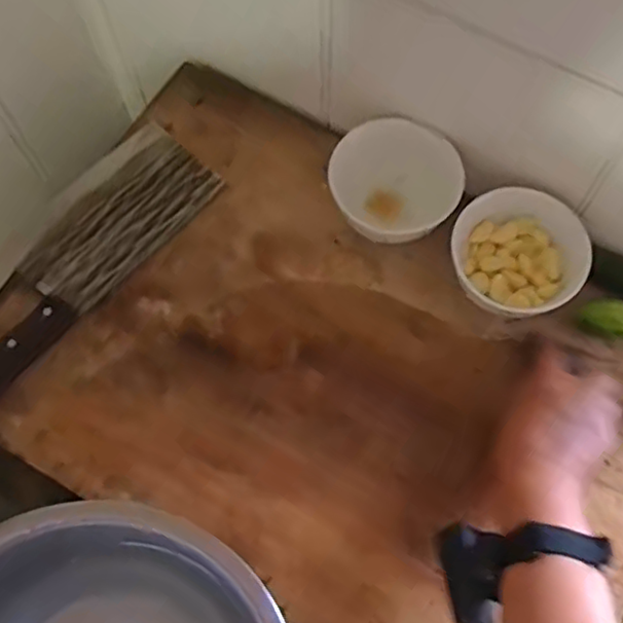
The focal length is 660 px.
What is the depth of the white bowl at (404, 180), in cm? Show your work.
Endpoints: (326, 178), (465, 178)
Physical span ≈ 12.0 cm
Span in pixels = 465 - 326 = 139 px
Depth = focal length * physical span / span in pixels = 660 * 12.0 / 139 = 57.0 cm
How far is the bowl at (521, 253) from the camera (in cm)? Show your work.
Endpoints: (450, 251), (592, 251)
Physical span ≈ 11.9 cm
Span in pixels = 592 - 450 = 142 px
Depth = focal length * physical span / span in pixels = 660 * 11.9 / 142 = 55.3 cm
